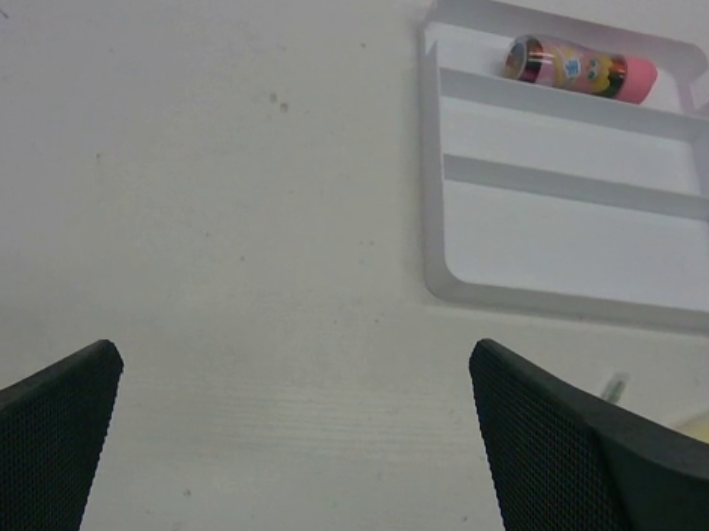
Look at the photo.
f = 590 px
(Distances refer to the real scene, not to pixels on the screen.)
straight-line distance the spot at 513,392 to the spot at 237,213 ... 319 millimetres
farther target (the tube at 580,68, the spot at 138,456) ... the tube at 580,68
the tube at 580,68 ↔ the spot at 36,189 distance ... 427 millimetres
